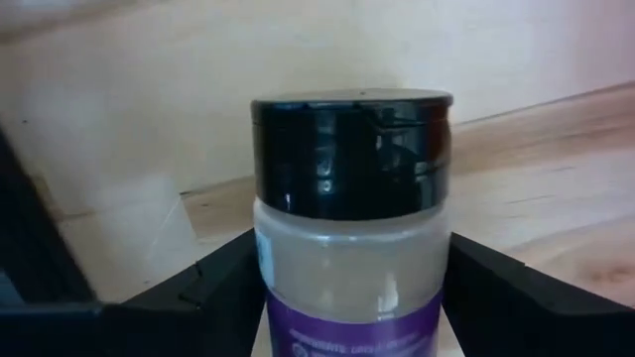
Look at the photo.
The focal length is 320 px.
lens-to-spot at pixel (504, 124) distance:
10 cm.
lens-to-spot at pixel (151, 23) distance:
9 cm.
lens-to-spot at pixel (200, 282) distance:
7 cm.
